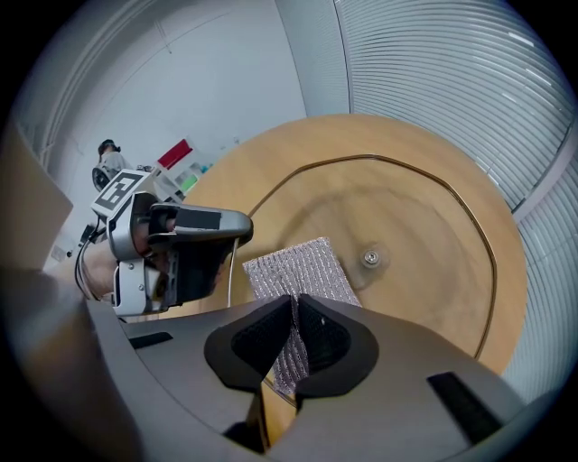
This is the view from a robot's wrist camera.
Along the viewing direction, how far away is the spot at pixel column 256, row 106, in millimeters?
1369
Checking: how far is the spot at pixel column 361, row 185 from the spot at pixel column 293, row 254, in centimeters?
19.9
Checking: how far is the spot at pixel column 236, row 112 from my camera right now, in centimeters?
138.0
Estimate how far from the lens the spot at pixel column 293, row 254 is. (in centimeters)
13.0
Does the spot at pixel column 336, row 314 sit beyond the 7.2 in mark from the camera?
No
